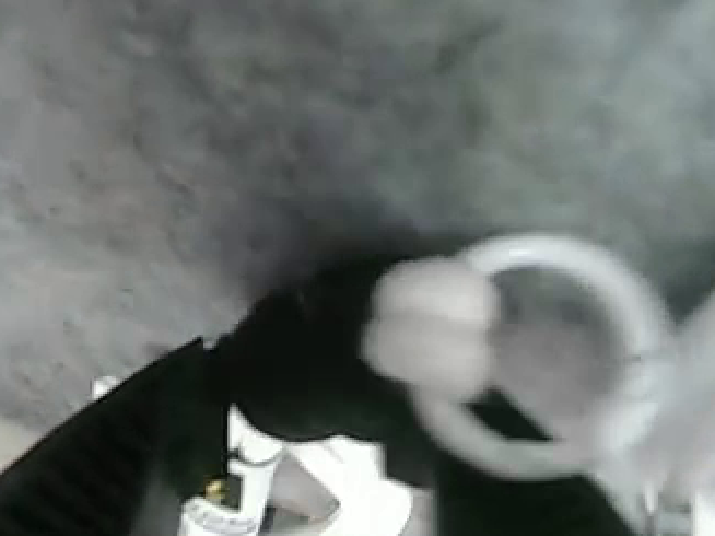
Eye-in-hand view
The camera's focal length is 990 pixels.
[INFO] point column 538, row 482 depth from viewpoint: 4.2 inches
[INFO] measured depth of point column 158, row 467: 4.4 inches
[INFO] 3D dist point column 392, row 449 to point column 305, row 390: 0.5 inches
